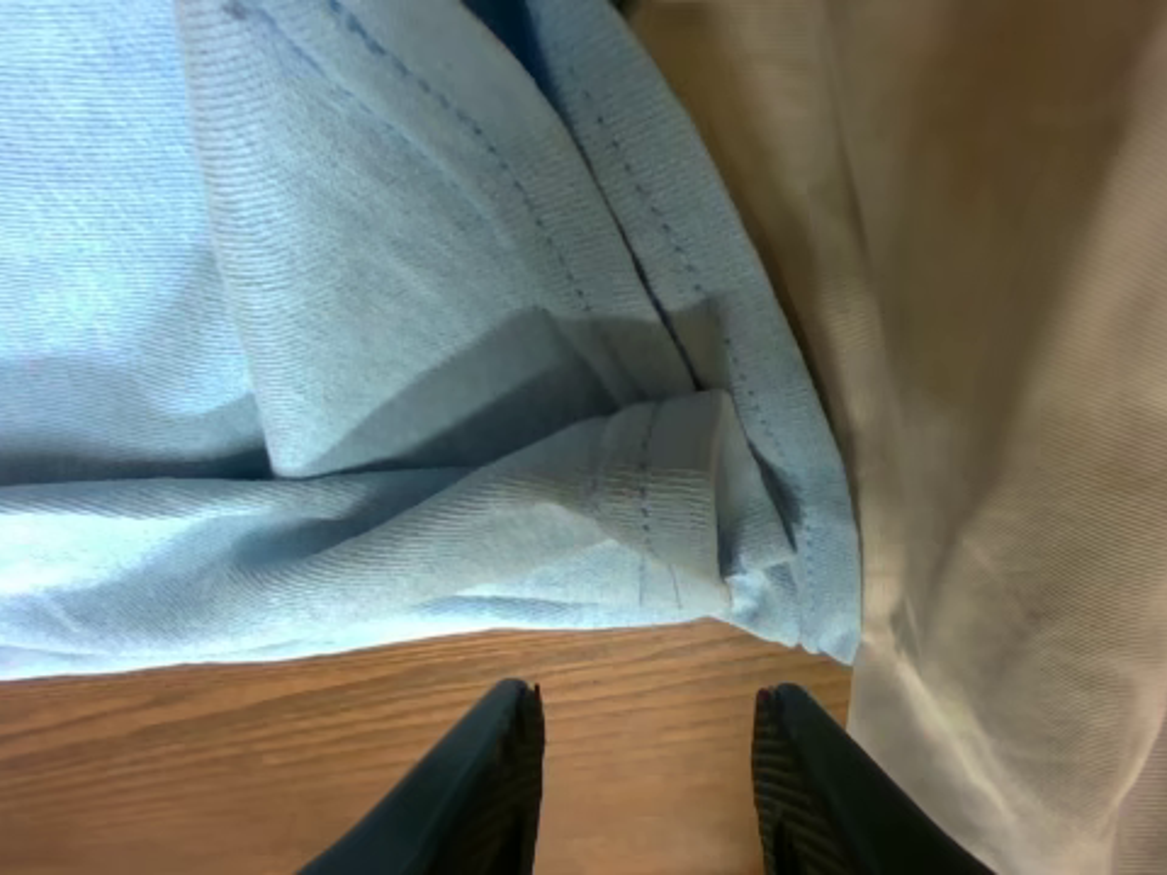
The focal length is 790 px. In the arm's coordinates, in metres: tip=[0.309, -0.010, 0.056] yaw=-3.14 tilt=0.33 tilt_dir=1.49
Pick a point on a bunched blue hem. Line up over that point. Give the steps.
Bunched blue hem: pixel (677, 487)
Going straight down, the gripper lands at: (649, 556)
Gap right in the picture ≈ 0.003 m
Gap up in the picture ≈ 0.013 m
Picture right, in the arm's axes = (cos(yaw), sin(yaw)) = (cos(-3.14), sin(-3.14)) = (-1.000, -0.002)
Picture up, in the arm's axes = (-sin(yaw), cos(yaw)) = (0.002, -1.000)
Move = gap right × picture right + gap up × picture up = 0.003 × (-1.000, -0.002) + 0.013 × (0.002, -1.000) = (-0.003, -0.013) m
Goal = tip + move = (0.309, -0.010) + (-0.003, -0.013) = (0.306, -0.023) m
Length of the move = √((-0.003)² + (-0.013)²) = 0.013 m
Lined up already (within 0.02 m)? 0.013 < 0.02, so yes
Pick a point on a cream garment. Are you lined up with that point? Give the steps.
Cream garment: pixel (1090, 365)
Going straight down, the gripper lands at: (649, 556)
Gap right in the picture ≈ 0.043 m
Gap up in the picture ≈ 0.042 m
Picture right, in the arm's axes = (cos(yaw), sin(yaw)) = (cos(-3.14), sin(-3.14)) = (-1.000, -0.002)
Picture up, in the arm's axes = (-sin(yaw), cos(yaw)) = (0.002, -1.000)
Move = gap right × picture right + gap up × picture up = 0.043 × (-1.000, -0.002) + 0.042 × (0.002, -1.000) = (-0.043, -0.042) m
Goal = tip + move = (0.309, -0.010) + (-0.043, -0.042) = (0.266, -0.052) m
Length of the move = √((-0.043)² + (-0.042)²) = 0.060 m
Lined up (within 0.02 m)? 0.060 ≥ 0.02, so no
